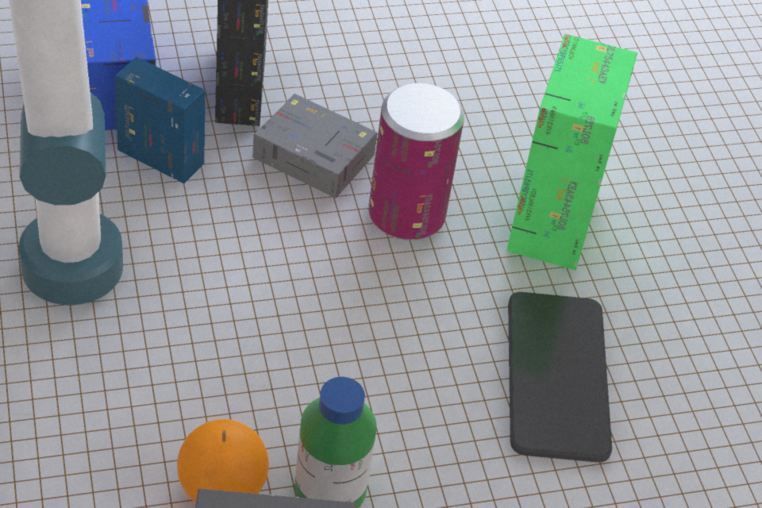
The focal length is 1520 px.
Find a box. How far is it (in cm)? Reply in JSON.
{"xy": [160, 119], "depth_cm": 124.4}
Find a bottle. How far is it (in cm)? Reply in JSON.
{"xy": [336, 444], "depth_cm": 101.6}
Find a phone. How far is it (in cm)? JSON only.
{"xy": [558, 378], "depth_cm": 117.0}
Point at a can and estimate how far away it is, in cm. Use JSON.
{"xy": [415, 160], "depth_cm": 119.2}
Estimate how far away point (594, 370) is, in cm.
117.9
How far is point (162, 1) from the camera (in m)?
1.44
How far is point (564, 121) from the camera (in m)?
1.15
